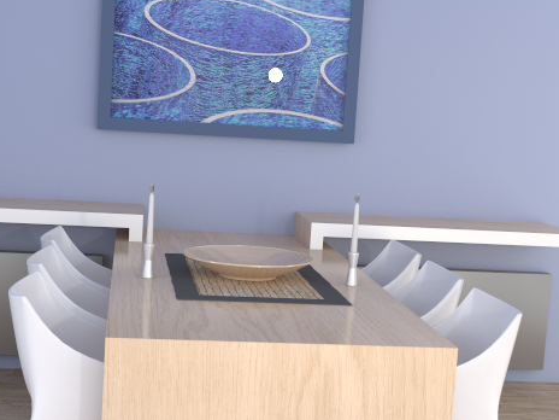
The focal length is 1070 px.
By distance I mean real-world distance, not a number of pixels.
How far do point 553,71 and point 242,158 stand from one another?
1645 mm

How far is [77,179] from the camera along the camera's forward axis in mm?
5176

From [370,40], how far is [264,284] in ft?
6.07

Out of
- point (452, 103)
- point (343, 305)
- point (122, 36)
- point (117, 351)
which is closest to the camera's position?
point (117, 351)

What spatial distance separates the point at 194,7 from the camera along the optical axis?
509 cm

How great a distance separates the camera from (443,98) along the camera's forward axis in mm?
5377

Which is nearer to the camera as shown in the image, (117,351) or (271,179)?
(117,351)

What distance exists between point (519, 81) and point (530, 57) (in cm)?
13

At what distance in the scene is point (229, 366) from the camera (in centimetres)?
298

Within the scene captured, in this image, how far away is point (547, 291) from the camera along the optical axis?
5.49 m

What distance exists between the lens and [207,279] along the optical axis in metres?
3.92

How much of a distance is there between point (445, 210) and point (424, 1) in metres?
1.05

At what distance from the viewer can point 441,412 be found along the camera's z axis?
3.08 m

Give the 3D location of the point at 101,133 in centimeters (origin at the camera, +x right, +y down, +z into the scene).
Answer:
(-86, -37, 517)

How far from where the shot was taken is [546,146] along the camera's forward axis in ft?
18.0

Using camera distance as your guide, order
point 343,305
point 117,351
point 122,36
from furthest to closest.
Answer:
point 122,36 → point 343,305 → point 117,351

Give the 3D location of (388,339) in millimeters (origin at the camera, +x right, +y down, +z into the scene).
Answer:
(319, 379, 3121)

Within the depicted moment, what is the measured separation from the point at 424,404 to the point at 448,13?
2.77m

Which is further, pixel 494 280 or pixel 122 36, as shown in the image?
pixel 494 280

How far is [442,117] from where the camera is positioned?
5391 millimetres

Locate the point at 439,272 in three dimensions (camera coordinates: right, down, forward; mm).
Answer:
(628, 244, 4200)

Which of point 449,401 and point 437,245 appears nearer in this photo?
point 449,401

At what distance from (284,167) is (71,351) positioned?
7.87 feet
